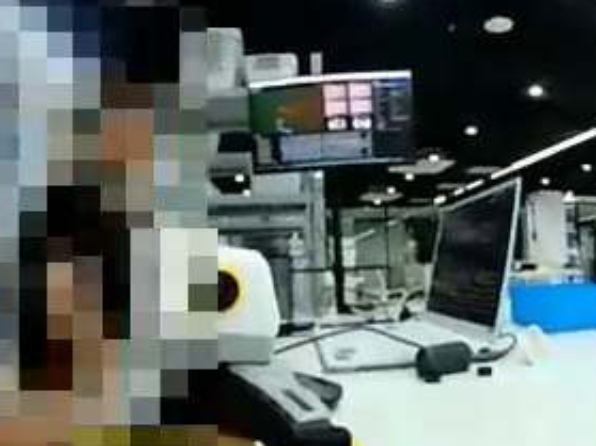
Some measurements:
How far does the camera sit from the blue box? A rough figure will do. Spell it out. Eighty-four centimetres.
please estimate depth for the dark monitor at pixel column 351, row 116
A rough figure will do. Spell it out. One hundred fifty-seven centimetres.
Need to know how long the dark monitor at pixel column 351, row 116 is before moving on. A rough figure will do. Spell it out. Fifty-nine centimetres.
